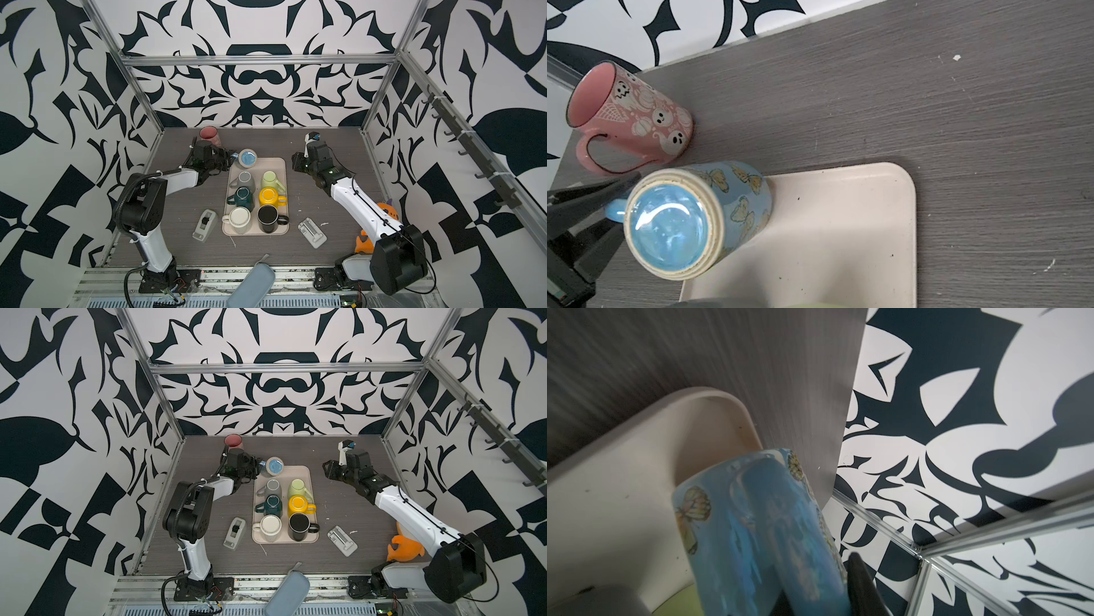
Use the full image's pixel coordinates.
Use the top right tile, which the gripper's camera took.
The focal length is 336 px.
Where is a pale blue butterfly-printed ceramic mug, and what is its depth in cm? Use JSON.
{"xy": [673, 220], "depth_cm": 26.9}
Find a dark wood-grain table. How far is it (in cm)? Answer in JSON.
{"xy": [1078, 178], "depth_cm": 27.3}
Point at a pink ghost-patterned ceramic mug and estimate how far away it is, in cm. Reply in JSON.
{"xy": [631, 115], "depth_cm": 40.8}
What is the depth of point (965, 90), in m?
0.343
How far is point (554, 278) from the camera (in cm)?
25.5
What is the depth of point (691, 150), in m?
0.482
